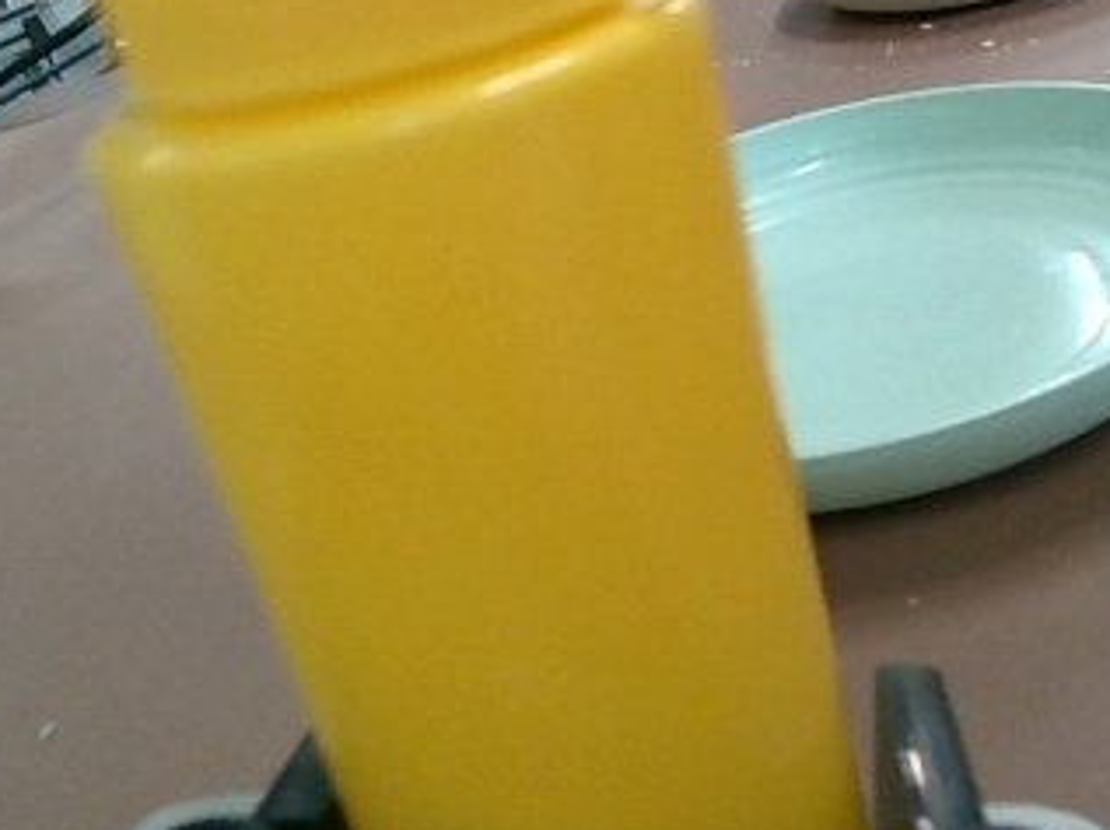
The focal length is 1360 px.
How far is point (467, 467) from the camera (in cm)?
8.8
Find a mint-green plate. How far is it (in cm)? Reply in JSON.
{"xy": [989, 260], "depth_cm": 35.0}
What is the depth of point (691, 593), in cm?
9.9
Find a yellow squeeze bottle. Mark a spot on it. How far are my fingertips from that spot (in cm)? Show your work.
Where the fingertips would meet: pixel (654, 734), depth ~ 16.4 cm
Yellow squeeze bottle: pixel (421, 180), depth ~ 8.0 cm
Forward = object depth - fingertip depth = 8.0 - 16.4 = -8.4 cm
Right of the fingertips ~ -0.8 cm
Down from the fingertips ~ -6.3 cm
Distance = sqrt(forward**2 + right**2 + down**2) = sqrt((-8.4)**2 + (-0.8)**2 + (-6.3)**2) = 10.5 cm
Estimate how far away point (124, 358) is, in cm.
45.4
